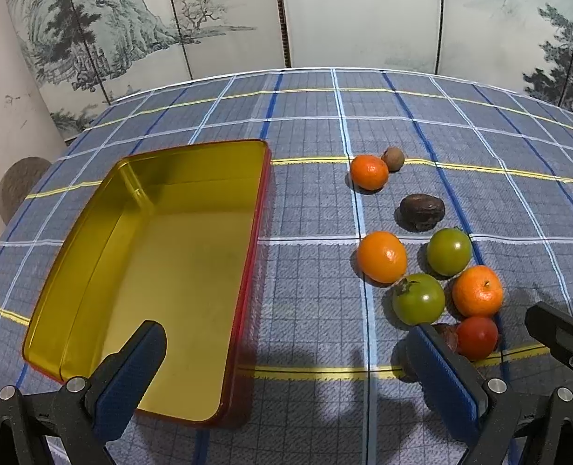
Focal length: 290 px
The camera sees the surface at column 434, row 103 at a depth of 40 cm.
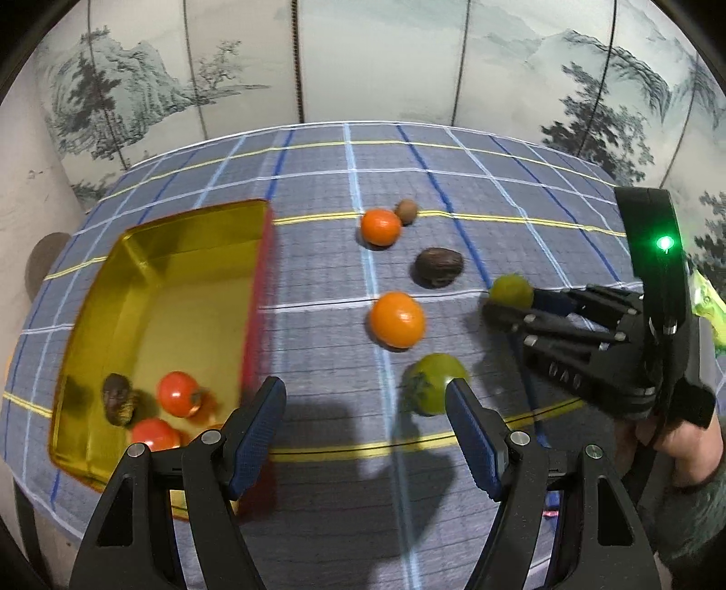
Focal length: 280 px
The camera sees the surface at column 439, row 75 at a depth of 61 cm.
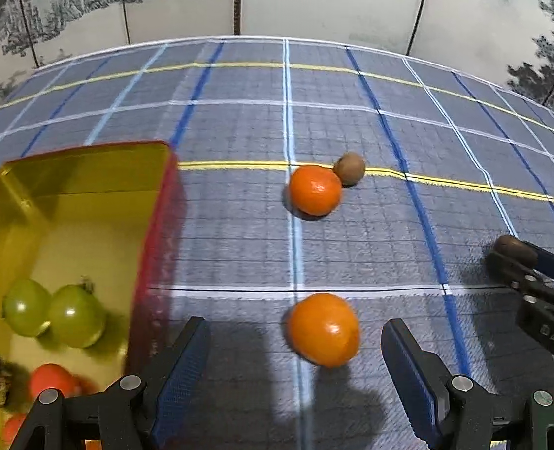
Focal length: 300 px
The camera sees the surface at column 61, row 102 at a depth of 32 cm.
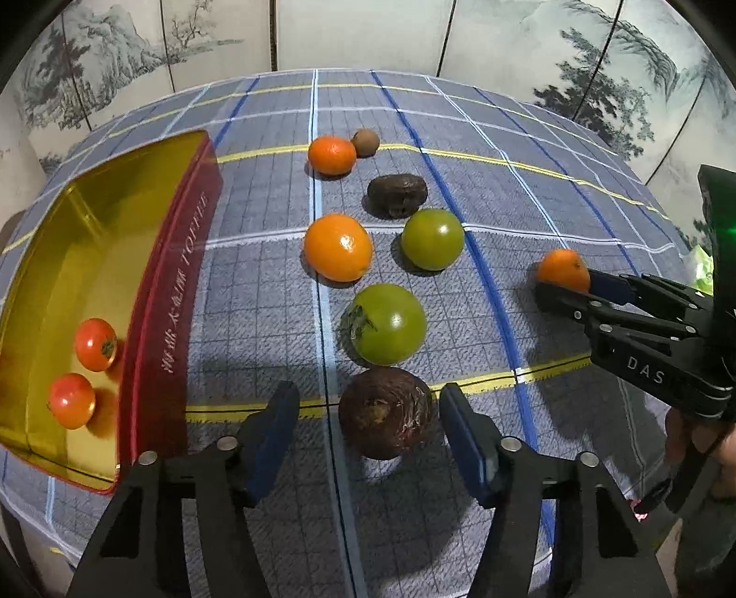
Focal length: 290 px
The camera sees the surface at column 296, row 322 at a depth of 15 cm.
